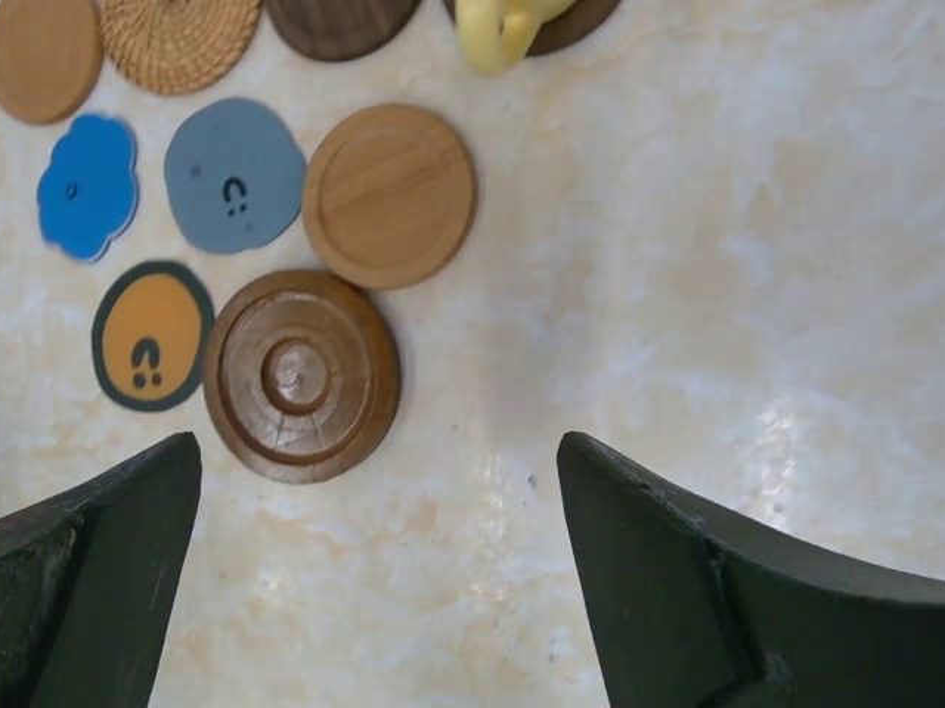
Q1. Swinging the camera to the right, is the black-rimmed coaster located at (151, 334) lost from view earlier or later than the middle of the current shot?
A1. earlier

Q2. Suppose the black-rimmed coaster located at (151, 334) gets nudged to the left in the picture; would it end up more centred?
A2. no

